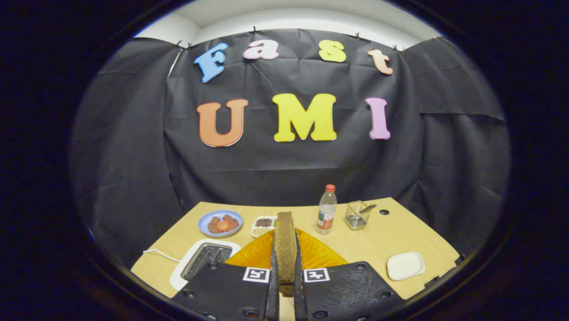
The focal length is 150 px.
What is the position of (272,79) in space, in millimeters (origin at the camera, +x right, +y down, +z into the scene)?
(-80, -549, 757)

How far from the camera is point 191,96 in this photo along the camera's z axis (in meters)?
0.741

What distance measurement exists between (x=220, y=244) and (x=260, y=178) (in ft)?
1.938

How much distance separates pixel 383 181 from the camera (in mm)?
850

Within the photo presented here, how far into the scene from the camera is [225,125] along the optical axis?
79.9 cm

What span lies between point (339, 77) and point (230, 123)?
74.2 cm

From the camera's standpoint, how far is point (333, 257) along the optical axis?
77mm

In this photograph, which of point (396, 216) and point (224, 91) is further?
point (224, 91)

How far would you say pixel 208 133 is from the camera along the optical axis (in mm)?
794

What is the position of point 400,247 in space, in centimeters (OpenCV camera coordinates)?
(42.2, 36.6, 31.3)

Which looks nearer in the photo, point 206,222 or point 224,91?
point 206,222

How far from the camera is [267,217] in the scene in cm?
63.2

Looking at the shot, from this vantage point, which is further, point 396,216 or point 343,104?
point 343,104

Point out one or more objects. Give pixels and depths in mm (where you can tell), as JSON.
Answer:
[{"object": "orange mat", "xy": [315, 254]}, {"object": "white toaster", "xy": [200, 260], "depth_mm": 197}, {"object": "utensil", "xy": [369, 208], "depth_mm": 453}, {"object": "small white tray", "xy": [405, 266]}, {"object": "wooden table", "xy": [375, 241], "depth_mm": 405}, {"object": "red cap", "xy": [331, 189], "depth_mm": 476}]

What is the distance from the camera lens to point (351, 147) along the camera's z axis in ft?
2.671

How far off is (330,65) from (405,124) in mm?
683

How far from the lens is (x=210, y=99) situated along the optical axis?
0.768 meters

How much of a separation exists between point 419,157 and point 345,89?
2.563 ft
